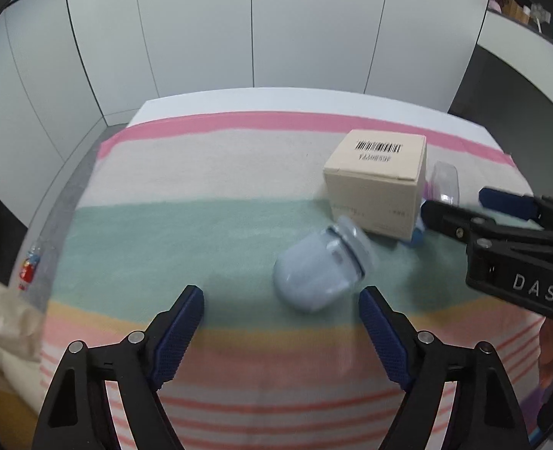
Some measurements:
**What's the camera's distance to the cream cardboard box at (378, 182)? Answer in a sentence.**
The camera is separated from the cream cardboard box at (378, 182) by 10.5 centimetres.

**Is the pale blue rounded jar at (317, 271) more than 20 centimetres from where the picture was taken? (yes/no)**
No

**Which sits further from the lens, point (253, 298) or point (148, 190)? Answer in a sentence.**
In terms of distance to the camera, between point (148, 190) and point (253, 298) the larger belongs to point (148, 190).

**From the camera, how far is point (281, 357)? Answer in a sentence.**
The distance between the lens and point (281, 357) is 10.5 centimetres.

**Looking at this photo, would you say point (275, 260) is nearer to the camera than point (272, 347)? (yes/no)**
No

